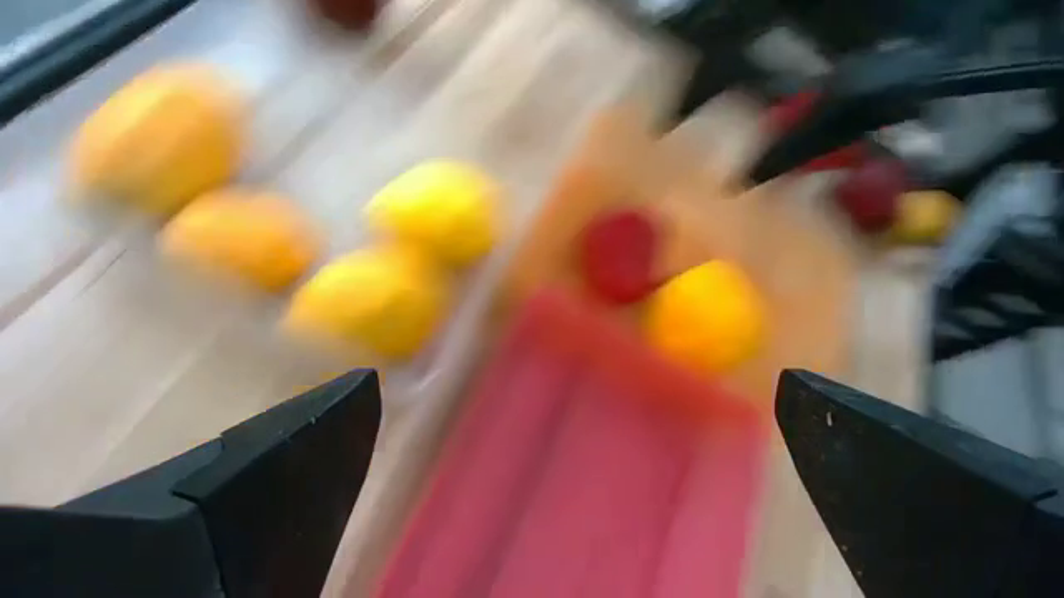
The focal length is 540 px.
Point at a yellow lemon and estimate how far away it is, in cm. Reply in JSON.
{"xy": [434, 208], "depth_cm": 34.7}
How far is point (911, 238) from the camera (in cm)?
58.2
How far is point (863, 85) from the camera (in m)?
0.266
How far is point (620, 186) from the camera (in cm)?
50.2
